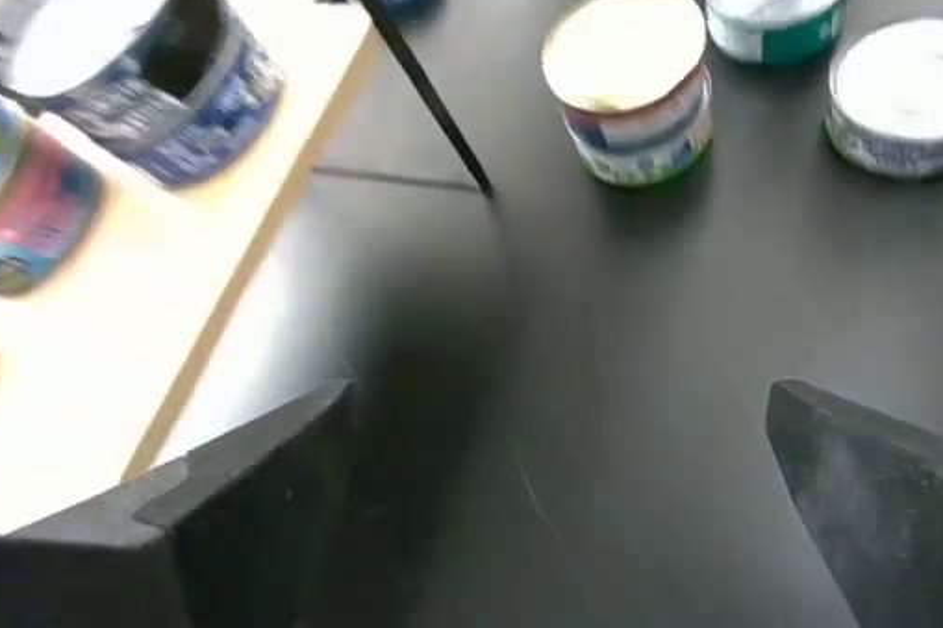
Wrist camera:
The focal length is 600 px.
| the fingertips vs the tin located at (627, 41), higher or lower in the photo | lower |
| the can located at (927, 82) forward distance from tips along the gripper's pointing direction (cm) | 23 |
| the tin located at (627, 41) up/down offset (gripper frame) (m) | 0.08 up |
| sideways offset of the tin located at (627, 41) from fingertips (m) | 0.05 right |
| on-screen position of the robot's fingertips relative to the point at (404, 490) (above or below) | above |
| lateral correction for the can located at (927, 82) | right |
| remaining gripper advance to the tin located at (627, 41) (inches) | 10 |
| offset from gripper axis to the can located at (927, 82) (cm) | 20 right, then 6 up |
